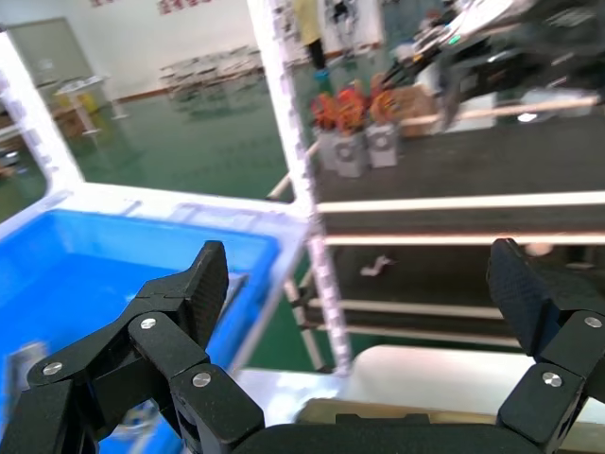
**How far into the scene is the spot at pixel (394, 226), counting from the camera? Answer in cm. Tell me briefly.**
It's roughly 114.4 centimetres from the lens.

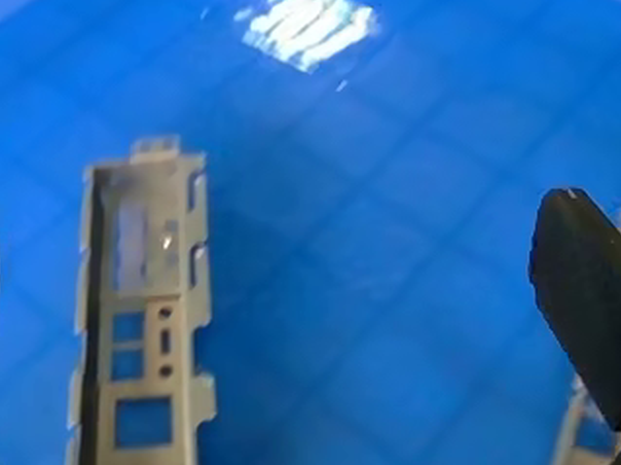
**How far into the scene is the spot at pixel (333, 347), counting from the camera? Answer in cm. Tell me briefly.**
It's roughly 23.3 centimetres from the lens.

